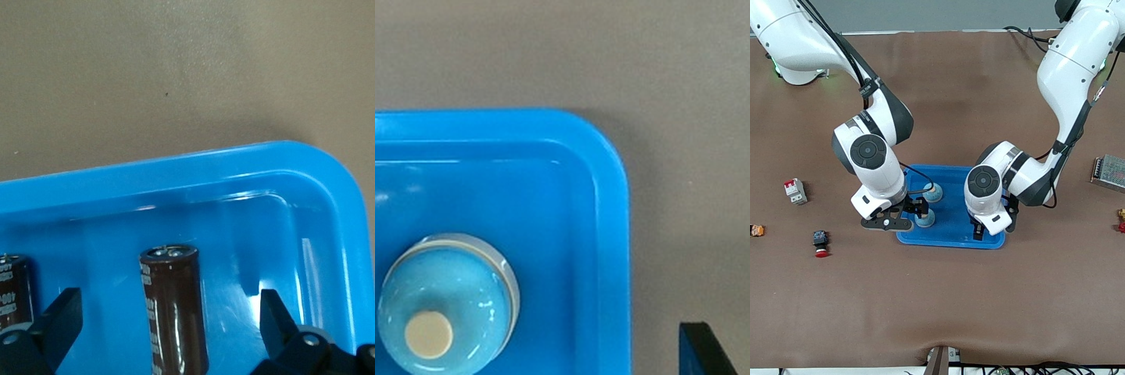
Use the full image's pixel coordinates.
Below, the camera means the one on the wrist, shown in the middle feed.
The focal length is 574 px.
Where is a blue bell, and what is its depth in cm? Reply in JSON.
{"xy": [445, 306], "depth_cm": 23.7}
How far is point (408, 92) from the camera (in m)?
0.28
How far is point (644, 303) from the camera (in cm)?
27.0
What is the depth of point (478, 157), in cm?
26.9
